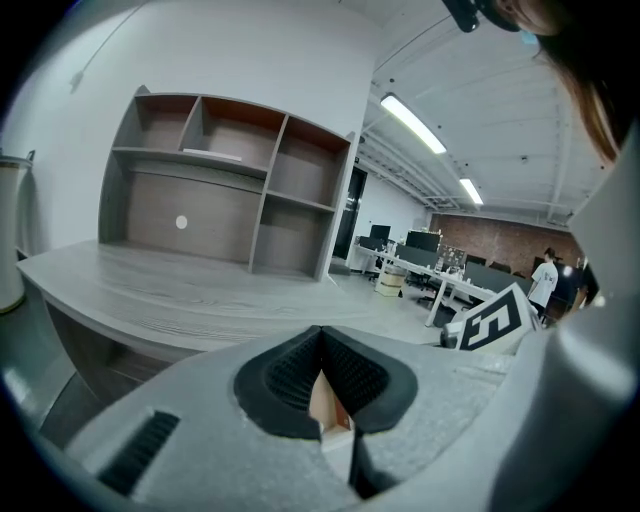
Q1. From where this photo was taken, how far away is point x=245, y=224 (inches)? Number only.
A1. 21.5

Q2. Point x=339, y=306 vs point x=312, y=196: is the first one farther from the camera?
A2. nope

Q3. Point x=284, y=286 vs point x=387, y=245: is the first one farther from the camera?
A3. nope

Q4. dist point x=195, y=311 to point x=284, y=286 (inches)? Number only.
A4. 10.2

